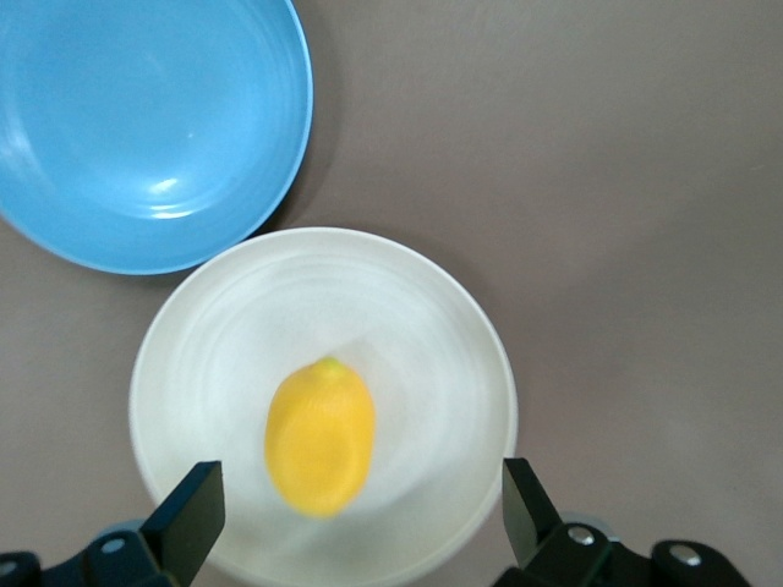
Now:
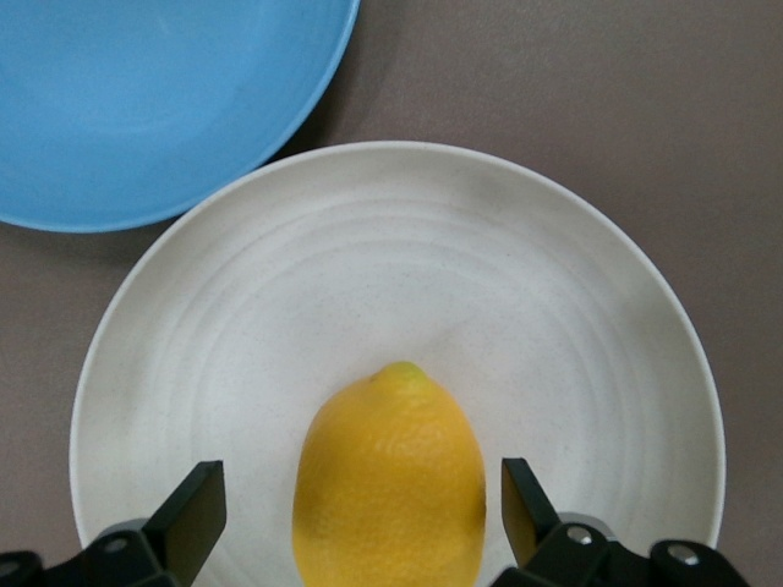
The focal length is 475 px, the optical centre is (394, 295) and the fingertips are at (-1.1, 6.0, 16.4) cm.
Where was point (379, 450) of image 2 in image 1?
[310, 407]
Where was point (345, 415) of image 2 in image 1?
[294, 387]
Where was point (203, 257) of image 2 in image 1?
[210, 289]
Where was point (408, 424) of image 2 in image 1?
[326, 394]
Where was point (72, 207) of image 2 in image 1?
[125, 256]
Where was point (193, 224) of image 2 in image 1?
[205, 272]
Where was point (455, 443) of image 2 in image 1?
[358, 403]
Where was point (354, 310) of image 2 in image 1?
[305, 320]
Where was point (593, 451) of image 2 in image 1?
[452, 410]
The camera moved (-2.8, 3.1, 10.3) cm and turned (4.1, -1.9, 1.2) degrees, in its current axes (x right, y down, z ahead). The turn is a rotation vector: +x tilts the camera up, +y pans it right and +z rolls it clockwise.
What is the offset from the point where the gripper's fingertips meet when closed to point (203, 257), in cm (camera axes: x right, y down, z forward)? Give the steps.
Match in image 1: (210, 289)
Lens distortion: small
Without the rotation = (210, 289) rotated by (-4.1, 1.9, -1.2) degrees = (228, 327)
Parallax in y = 327 - 257 = 70 px
Pixels from centre = 327 - 295 = 32 px
Depth = (focal length * move down - pixels from centre * move ahead) / parallax = (475 * 3.1 - 32 * 10.3) / 70 = (1472.5 - 329.6) / 70 = 1142.9 / 70 = 16.3 cm
Right of the camera = (x - centre x) * depth / focal length = (203 - 394) * 16.3 / 475 = -6.6 cm
Down from the camera = (y - centre y) * depth / focal length = (257 - 295) * 16.3 / 475 = -1.3 cm
From the fingertips = (right, down, depth) - fingertips = (-6.6, -1.3, 16.3) - (-1.1, 6.0, 16.4) = (-5.5, -7.3, -0.1) cm
Between the fingers? no
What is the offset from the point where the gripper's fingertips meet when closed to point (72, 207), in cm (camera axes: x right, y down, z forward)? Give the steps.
Match in image 1: (125, 256)
Lens distortion: small
Without the rotation = (125, 256) rotated by (-4.1, 1.9, -1.2) degrees = (146, 296)
Parallax in y = 296 - 207 = 89 px
Pixels from centre = 296 - 295 = 1 px
Depth = (focal length * move down - pixels from centre * move ahead) / parallax = (475 * 3.1 - 1 * 10.3) / 89 = (1472.5 - 10.3) / 89 = 1462.2 / 89 = 16.4 cm
Right of the camera ~ -11.3 cm
Down from the camera ~ -3.1 cm
From the fingertips = (right, down, depth) - fingertips = (-11.3, -3.1, 16.4) - (-1.1, 6.0, 16.4) = (-10.2, -9.1, 0.0) cm
Between the fingers? no
